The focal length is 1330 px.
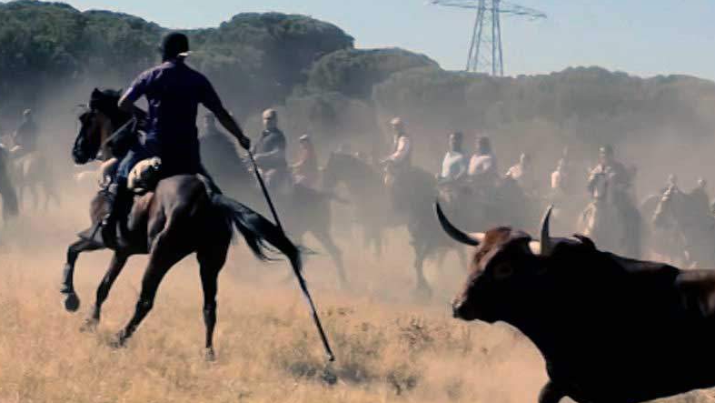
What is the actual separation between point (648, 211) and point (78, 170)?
14.5 m

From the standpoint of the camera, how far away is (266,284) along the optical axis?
18.4m

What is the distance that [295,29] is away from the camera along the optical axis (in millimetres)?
75275

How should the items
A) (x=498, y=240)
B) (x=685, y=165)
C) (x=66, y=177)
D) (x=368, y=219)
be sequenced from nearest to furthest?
(x=498, y=240) < (x=368, y=219) < (x=66, y=177) < (x=685, y=165)

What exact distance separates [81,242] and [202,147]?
777 centimetres

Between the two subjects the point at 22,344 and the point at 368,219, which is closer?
the point at 22,344

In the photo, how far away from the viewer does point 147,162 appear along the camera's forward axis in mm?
10836

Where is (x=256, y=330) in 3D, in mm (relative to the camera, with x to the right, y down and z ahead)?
(-933, 1194, 12375)

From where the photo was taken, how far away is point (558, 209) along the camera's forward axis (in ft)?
94.2

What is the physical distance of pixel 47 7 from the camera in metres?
70.5

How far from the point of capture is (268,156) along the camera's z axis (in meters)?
20.4

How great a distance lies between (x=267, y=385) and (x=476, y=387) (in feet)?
6.09

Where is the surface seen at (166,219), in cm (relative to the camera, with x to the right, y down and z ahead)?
(-152, 14, 1064)

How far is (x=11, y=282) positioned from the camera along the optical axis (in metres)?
14.0

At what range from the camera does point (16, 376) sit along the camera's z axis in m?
9.21

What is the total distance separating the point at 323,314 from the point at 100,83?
48014mm

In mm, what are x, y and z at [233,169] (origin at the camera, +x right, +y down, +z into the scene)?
(-1828, -471, 19704)

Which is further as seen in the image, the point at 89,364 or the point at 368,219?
the point at 368,219

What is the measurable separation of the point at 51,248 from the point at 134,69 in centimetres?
4224

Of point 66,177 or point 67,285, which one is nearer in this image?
point 67,285

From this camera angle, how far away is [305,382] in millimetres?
10516

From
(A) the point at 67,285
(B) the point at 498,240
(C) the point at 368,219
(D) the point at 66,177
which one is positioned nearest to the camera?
(B) the point at 498,240

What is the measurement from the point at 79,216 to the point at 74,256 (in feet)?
50.4
